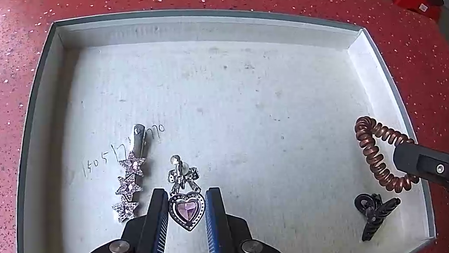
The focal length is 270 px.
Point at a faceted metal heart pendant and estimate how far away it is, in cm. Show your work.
Position in the image: (187, 207)
Opposite edges: (175, 221), (197, 192)
Span in the image = sqrt((197 - 175)**2 + (221 - 192)**2) = 36 px
True span ~ 1.8 cm
Depth = focal length * true span / span in the image = 270 * 1.8 / 36 = 13.5 cm
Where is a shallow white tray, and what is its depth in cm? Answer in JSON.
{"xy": [257, 99], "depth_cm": 20.3}
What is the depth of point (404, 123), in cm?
17.5
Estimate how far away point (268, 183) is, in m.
0.17
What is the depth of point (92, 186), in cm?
16.5
